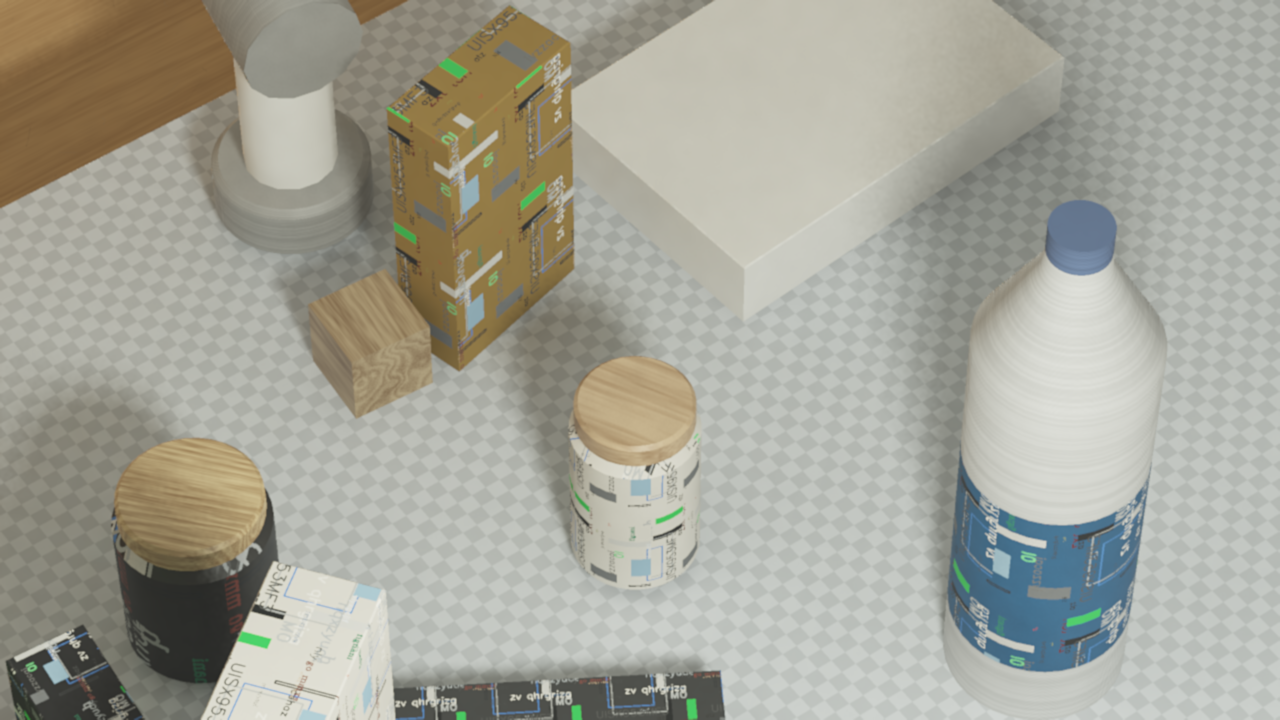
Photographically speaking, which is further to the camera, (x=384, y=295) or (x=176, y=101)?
(x=176, y=101)

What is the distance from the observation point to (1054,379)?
77.18 inches

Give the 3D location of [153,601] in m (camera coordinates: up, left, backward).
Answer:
(-0.114, 0.230, -2.109)

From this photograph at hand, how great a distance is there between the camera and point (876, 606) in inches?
86.18

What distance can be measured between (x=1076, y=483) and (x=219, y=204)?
21.56 inches

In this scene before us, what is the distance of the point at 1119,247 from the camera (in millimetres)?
2336

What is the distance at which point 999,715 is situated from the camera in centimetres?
214.8

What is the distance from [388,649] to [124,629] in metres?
0.311

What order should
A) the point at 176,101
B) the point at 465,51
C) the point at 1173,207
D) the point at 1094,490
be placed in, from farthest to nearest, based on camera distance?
the point at 176,101 > the point at 1173,207 > the point at 465,51 > the point at 1094,490

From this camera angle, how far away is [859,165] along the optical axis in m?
2.315

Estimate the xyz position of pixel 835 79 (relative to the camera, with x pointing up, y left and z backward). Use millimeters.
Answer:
(148, -103, -2353)

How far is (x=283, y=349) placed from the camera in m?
2.293

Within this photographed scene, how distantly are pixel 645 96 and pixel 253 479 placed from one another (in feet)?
1.182

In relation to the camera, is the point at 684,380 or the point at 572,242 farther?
the point at 572,242

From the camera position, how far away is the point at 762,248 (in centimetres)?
227.9

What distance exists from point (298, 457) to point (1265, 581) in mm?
486

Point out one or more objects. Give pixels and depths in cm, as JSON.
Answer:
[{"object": "cube", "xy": [370, 343], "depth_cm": 223.7}, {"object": "jar", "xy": [635, 473], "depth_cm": 212.0}]

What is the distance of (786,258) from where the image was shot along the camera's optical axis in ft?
7.525
